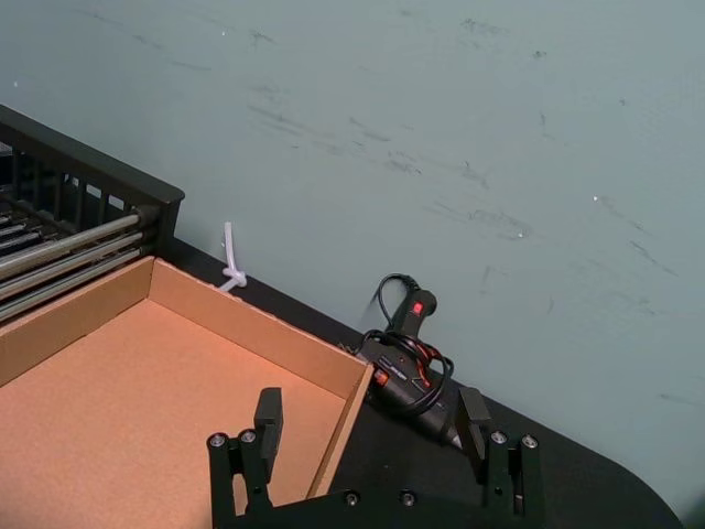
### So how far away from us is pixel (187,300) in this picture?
35.3 centimetres

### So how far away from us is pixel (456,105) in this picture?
34.7 centimetres

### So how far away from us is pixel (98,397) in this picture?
26.8 centimetres

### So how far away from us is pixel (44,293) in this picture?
26.4 centimetres

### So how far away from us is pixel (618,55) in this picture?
30.5 centimetres

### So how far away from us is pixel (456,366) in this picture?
42.2 centimetres

